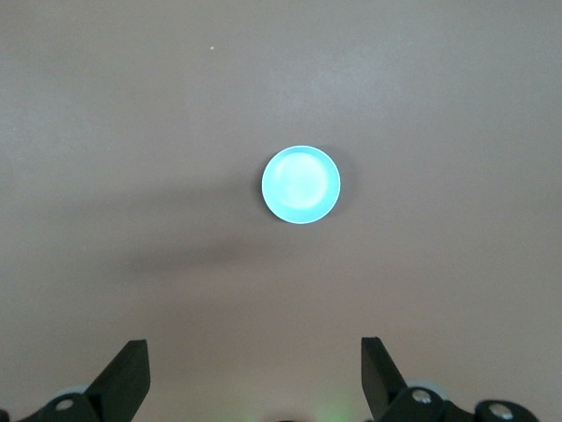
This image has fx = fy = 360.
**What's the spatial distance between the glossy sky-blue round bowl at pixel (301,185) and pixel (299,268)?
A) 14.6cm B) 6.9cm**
A) 14.6cm

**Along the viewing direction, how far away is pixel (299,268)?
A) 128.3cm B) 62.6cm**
B) 62.6cm

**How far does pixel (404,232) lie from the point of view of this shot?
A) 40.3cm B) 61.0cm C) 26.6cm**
B) 61.0cm

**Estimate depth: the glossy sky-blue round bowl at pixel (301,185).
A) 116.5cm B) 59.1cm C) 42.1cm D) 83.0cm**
B) 59.1cm

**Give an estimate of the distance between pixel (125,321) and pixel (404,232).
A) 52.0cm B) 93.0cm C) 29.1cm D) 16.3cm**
A) 52.0cm

